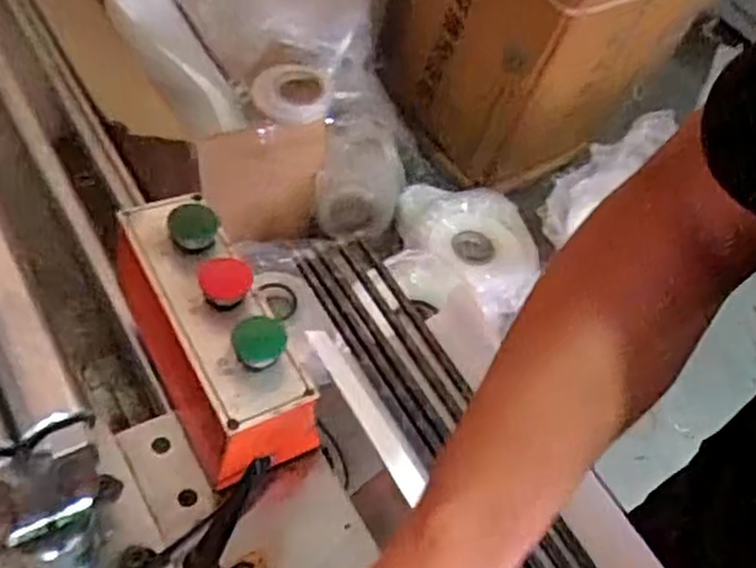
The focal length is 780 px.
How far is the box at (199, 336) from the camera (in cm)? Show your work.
Endpoints: (147, 204), (278, 465)
Actual span: about 23.0 cm
Span in pixels = sqrt((278 - 147)^2 + (465 - 204)^2) = 292 px
Distance = focal length * actual span / span in pixels = 780 * 23.0 / 292 = 61.4 cm
